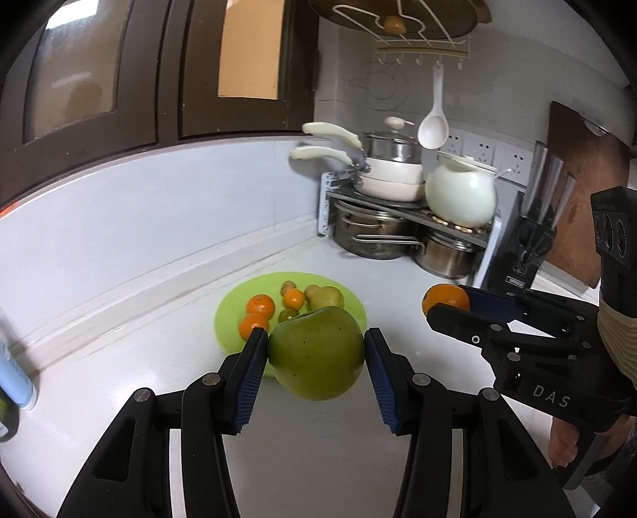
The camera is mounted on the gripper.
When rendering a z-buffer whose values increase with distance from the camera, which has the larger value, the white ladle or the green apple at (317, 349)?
The white ladle
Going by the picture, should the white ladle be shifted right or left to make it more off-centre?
Right
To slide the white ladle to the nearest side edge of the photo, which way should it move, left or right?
Right
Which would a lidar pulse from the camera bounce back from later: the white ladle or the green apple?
The white ladle
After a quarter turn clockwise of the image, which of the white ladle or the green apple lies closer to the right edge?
The white ladle
